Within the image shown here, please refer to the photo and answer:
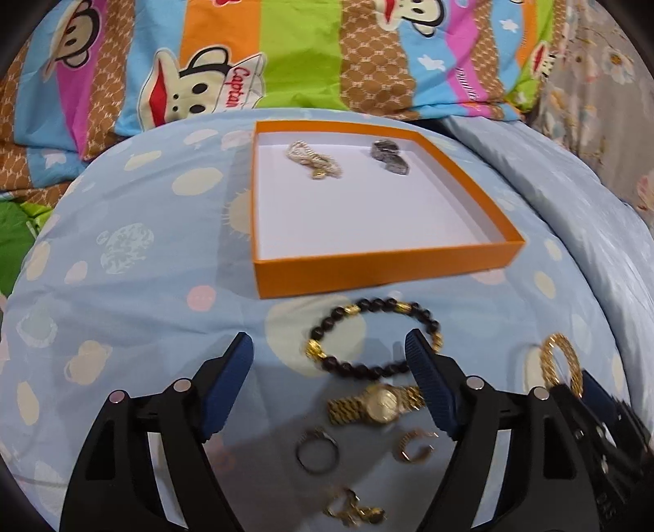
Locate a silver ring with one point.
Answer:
[317, 450]

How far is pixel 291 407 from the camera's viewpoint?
0.105 meters

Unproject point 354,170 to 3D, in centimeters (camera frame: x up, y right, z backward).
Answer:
(9.7, 2.8, -24.1)

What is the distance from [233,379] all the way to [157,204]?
0.174 metres

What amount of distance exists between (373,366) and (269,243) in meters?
0.102

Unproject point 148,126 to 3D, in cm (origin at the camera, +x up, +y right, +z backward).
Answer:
(22.7, -29.0, -28.5)

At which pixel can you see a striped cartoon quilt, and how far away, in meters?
(286,53), 0.301 meters

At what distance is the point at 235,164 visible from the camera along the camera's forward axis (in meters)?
0.225

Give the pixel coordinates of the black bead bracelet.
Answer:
[372, 370]

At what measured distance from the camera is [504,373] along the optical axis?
4.78 inches

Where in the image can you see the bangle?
(560, 364)

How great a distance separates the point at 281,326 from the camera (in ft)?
0.424

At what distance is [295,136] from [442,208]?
0.579 ft

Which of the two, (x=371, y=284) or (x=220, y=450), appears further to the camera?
(x=371, y=284)

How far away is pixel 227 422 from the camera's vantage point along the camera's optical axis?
95 mm

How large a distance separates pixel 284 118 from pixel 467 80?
47.7 cm

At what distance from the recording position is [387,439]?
9.8 cm

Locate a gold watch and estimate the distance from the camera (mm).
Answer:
(376, 405), 107 mm

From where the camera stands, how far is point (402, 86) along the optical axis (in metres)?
0.354

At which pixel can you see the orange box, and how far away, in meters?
[368, 266], 0.132 meters

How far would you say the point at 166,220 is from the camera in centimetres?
16.7

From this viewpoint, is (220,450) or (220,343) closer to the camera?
(220,450)

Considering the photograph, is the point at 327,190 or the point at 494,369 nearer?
the point at 494,369
